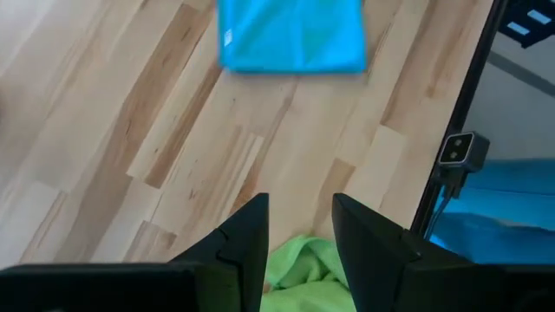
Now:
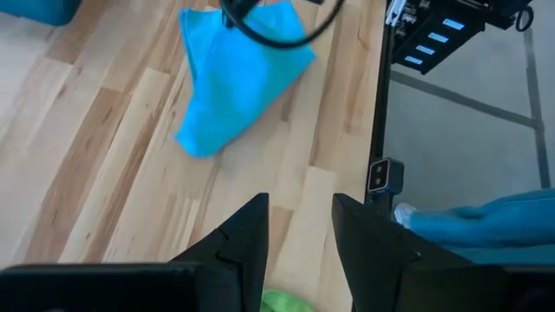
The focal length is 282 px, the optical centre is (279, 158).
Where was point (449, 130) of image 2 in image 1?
[522, 120]
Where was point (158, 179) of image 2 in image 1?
[226, 108]
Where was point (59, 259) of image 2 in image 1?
[129, 168]
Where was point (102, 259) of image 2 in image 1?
[167, 176]
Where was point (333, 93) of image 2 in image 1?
[423, 49]
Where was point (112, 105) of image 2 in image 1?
[191, 23]
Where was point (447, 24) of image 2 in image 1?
out of view
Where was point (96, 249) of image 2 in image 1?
[163, 163]
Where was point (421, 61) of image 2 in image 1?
[526, 32]
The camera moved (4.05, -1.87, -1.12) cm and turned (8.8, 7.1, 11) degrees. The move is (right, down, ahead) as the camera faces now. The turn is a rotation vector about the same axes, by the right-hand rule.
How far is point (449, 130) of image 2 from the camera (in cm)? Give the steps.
Match in image 1: (522, 120)
Lens distortion: small
With the camera's turn undone = (522, 120) rotated by (-8.8, -7.1, -11) degrees = (457, 127)
Parallax in x = 457 - 449 = 8 px, too small to triangulate
Depth: about 155.3 cm
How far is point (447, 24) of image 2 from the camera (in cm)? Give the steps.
Match in image 1: out of view, so can't triangulate
Depth: about 60.2 cm
